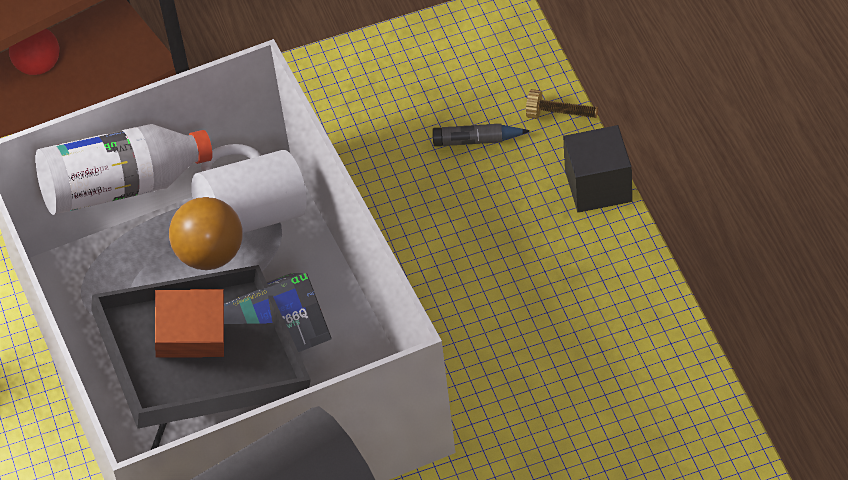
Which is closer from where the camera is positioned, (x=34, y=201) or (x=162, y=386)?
(x=162, y=386)

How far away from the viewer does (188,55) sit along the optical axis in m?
3.831

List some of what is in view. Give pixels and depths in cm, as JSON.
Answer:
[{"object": "marker", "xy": [474, 134], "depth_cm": 256.9}, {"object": "block", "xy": [598, 168], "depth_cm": 247.8}]

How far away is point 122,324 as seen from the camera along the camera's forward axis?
7.577 ft

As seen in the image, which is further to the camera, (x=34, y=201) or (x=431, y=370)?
(x=34, y=201)

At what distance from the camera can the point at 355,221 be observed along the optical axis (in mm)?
2372

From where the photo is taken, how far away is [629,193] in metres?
2.508

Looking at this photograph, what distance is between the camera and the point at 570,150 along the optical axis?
8.187 ft

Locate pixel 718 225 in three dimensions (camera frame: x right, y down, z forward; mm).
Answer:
(404, -20, 3549)

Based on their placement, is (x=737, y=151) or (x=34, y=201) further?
(x=737, y=151)

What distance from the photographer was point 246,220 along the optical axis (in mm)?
2398

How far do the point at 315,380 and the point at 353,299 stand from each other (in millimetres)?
99

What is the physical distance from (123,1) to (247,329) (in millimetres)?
1374

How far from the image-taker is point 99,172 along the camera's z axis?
237.3cm

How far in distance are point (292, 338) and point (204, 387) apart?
4.27 inches

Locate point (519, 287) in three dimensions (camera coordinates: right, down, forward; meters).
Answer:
(0.091, 0.045, 2.465)

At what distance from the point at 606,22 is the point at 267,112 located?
53.75 inches

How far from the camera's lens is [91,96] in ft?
11.486
